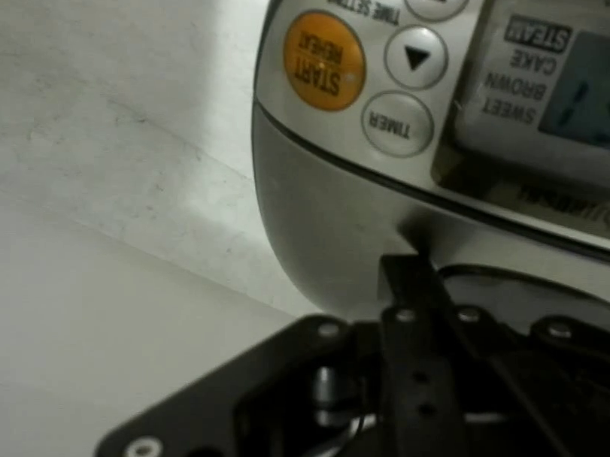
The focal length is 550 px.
**I'd like the distance from the camera to the oval grey button located at (x=539, y=301). Answer in inches. Digits only.**
6.5

**I'd like to know the distance between the oval grey button located at (x=539, y=301) and point (x=262, y=121). Answer in inches. Digits only.**
4.0

**how far is the orange start button located at (x=325, y=61) from point (x=266, y=377) in real life
Answer in inches. Digits only.**
3.3

**How far is it from point (x=386, y=352) over to point (x=427, y=241)? Answer in inches. Digits only.**
2.6

**Camera distance of point (x=427, y=241)? Answer in inches. Digits only.**
6.4

